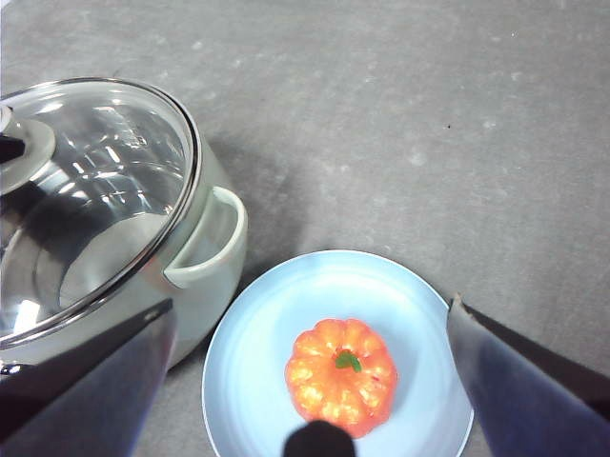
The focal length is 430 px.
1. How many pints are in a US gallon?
8 pints
2. What is the true 3D distance from the point at x=87, y=417 to the point at x=473, y=47 (centimetres)? Answer in a sentence.
The point at x=87, y=417 and the point at x=473, y=47 sit about 56.6cm from each other.
3. Judging from the image, how far is the orange toy pumpkin at x=340, y=382 from the light-blue plate at x=258, y=344 (centimetres)? Answer in a sentence.
In the real scene, the orange toy pumpkin at x=340, y=382 and the light-blue plate at x=258, y=344 are separated by 10.0cm, point to point.
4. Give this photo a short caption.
Toy pumpkin on a plate beside a lidded pot
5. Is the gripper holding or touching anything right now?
The gripper's jaws are open and don't appear to be holding anything.
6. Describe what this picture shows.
A gripper's open jaws are over a grey surface with a pale pot with a clear lid and a light-blue plate holding a small orange-red pumpkin.
7. Which object, the point at x=274, y=375 or the orange toy pumpkin at x=340, y=382, has more distance to the camera? Answer in a sentence.
Between the point at x=274, y=375 and the orange toy pumpkin at x=340, y=382, the object deeper in the scene is the point at x=274, y=375.
